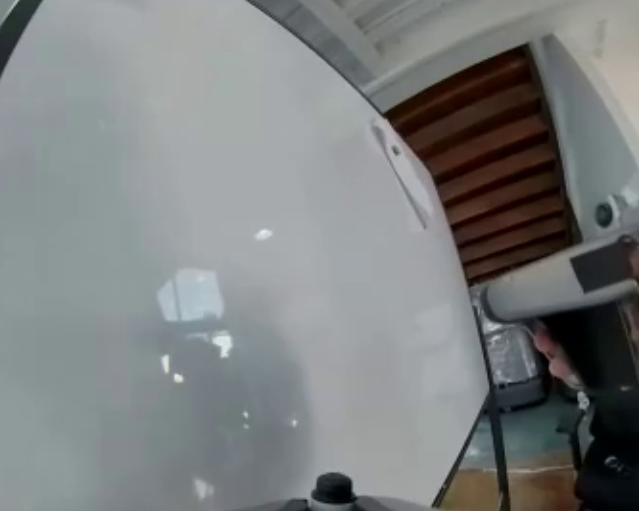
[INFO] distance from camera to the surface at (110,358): 0.12 m
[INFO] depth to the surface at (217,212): 0.23 m
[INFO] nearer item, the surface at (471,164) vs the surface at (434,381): The surface at (434,381)
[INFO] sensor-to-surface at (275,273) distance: 0.25 m
